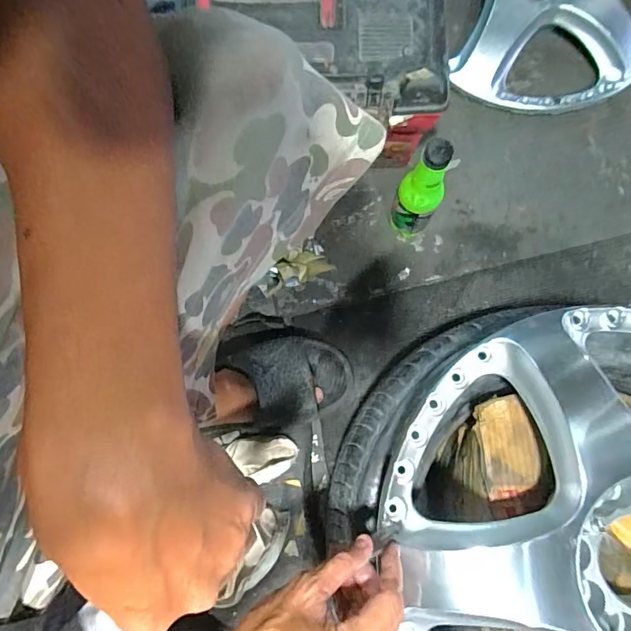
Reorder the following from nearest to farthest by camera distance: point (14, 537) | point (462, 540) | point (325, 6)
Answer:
1. point (14, 537)
2. point (462, 540)
3. point (325, 6)

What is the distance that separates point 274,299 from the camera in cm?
68.5

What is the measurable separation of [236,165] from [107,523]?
0.530 feet

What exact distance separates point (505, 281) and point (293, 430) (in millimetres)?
369

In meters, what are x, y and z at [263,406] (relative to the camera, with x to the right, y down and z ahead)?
(-0.064, 0.111, 0.567)

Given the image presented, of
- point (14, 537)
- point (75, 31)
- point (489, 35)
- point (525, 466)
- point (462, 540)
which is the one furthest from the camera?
point (489, 35)

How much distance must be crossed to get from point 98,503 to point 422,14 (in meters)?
0.56

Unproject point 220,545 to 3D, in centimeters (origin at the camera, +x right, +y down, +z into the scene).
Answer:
(-4.1, 9.9, 20.1)

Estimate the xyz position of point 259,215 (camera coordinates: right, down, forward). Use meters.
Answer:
(-0.031, -0.056, 0.262)

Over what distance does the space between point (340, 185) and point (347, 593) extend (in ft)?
1.04

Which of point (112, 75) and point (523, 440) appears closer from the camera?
point (112, 75)

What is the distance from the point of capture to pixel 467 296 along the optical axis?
674 millimetres

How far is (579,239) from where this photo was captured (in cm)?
68.6

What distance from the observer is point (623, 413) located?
1.365ft

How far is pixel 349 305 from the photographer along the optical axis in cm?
67.5

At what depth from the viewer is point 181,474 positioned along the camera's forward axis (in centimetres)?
16.8

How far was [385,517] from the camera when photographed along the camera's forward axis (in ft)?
1.32

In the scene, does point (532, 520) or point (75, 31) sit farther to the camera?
point (532, 520)

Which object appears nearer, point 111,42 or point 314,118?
point 111,42

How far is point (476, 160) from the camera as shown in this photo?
2.319ft

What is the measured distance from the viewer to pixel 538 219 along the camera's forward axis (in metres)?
0.69

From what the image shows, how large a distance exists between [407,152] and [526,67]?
25.4 cm

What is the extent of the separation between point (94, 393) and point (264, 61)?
17.0cm
